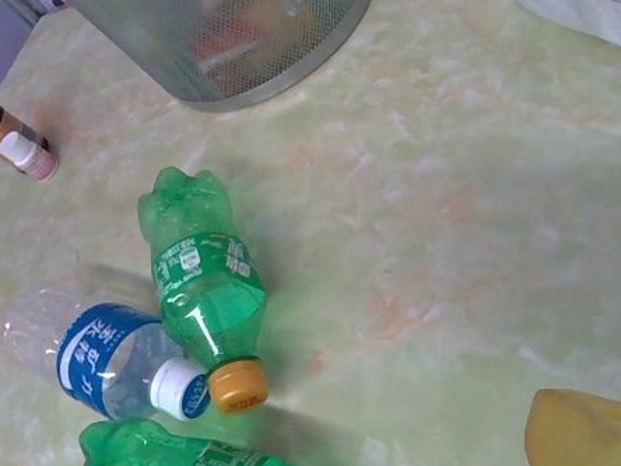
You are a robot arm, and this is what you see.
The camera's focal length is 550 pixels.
Query: In an unmirrored copy of the camera image, which side of the white-capped bottle at column 109, row 353 would the green plastic bottle at column 213, row 297 appear on: left or right?
Result: right
Query: In pixel coordinates, is x of the white-capped bottle at column 109, row 353 minus x of the green plastic bottle at column 213, row 297 negative or positive?
Result: negative
